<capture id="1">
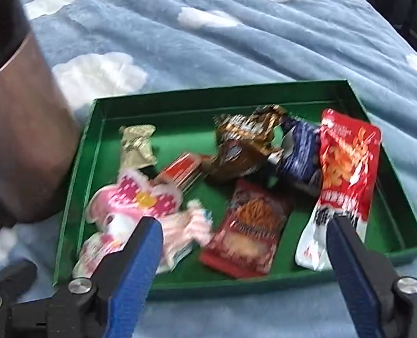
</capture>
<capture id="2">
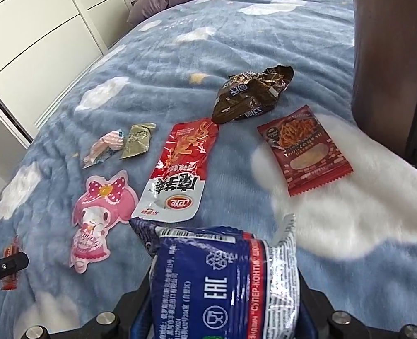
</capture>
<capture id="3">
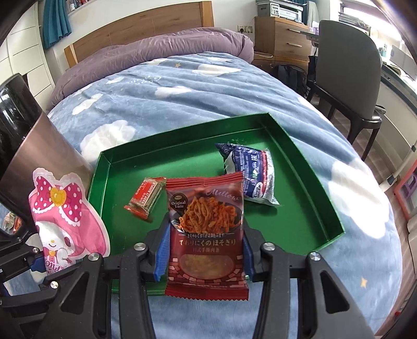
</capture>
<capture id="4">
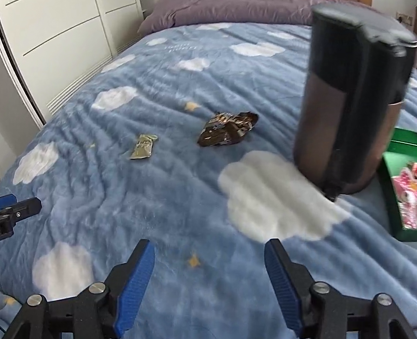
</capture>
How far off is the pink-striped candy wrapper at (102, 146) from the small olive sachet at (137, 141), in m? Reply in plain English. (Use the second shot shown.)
A straight line from the small olive sachet at (137, 141) to the pink-striped candy wrapper at (102, 146) would be 0.057 m long.
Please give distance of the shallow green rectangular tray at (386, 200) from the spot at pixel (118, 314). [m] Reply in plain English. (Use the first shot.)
In the real scene, the shallow green rectangular tray at (386, 200) and the spot at pixel (118, 314) are separated by 0.273 m, point to point.
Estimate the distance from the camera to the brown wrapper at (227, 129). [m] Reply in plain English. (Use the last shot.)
The estimated depth of the brown wrapper at (227, 129) from the camera is 0.348 m.
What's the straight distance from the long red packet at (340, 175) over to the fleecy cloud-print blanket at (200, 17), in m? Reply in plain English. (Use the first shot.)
The 3D distance between the long red packet at (340, 175) and the fleecy cloud-print blanket at (200, 17) comes to 0.385 m.
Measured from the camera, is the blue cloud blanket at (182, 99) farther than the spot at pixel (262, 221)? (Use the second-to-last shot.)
Yes.
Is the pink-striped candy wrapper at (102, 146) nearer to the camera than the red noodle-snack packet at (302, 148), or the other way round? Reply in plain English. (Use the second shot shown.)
Of the red noodle-snack packet at (302, 148) and the pink-striped candy wrapper at (102, 146), the one in front from the camera's view is the red noodle-snack packet.
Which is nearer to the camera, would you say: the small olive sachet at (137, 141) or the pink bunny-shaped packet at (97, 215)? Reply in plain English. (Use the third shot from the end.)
Of the small olive sachet at (137, 141) and the pink bunny-shaped packet at (97, 215), nearest the camera position is the pink bunny-shaped packet.
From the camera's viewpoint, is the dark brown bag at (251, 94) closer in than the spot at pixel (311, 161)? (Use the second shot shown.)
No.
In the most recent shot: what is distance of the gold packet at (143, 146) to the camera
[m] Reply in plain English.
The depth at the gold packet at (143, 146) is 0.383 m.
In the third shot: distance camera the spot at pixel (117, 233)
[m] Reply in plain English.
The spot at pixel (117, 233) lies at roughly 0.180 m from the camera.
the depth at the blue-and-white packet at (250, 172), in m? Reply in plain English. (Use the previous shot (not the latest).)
The picture puts the blue-and-white packet at (250, 172) at a depth of 0.165 m.
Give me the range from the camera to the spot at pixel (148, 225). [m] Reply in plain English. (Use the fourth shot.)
The distance between the lens and the spot at pixel (148, 225) is 0.293 m.
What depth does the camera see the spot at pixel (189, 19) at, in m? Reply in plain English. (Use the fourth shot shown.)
The depth at the spot at pixel (189, 19) is 1.067 m.
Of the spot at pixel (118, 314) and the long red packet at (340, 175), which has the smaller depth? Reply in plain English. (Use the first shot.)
In the comparison between the spot at pixel (118, 314) and the long red packet at (340, 175), the closer to the camera is the spot at pixel (118, 314).
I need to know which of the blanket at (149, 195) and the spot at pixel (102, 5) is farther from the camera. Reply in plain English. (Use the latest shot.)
Of the blanket at (149, 195) and the spot at pixel (102, 5), the one farther from the camera is the spot at pixel (102, 5).
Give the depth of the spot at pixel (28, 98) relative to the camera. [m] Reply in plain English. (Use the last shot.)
The spot at pixel (28, 98) appears at a camera distance of 0.806 m.
